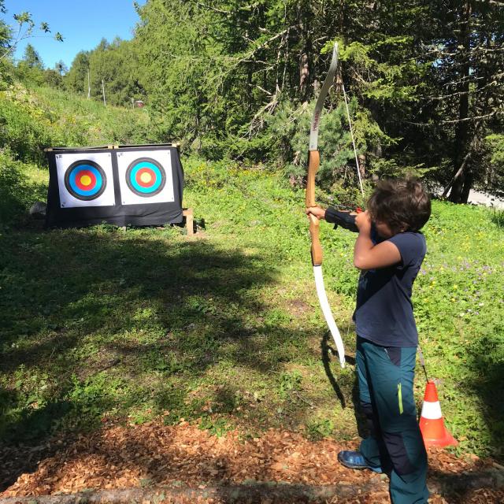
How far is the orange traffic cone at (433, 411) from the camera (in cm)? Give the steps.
Opposite edges: (427, 381), (451, 446)
Physical span ≈ 40.8 cm
Apparent span = √((451 − 427)² + (446 − 381)²) = 69 px
Focal length ≈ 460 px
Depth = focal length × physical span / apparent span = 460 × 40.8 / 69 = 272.0 cm
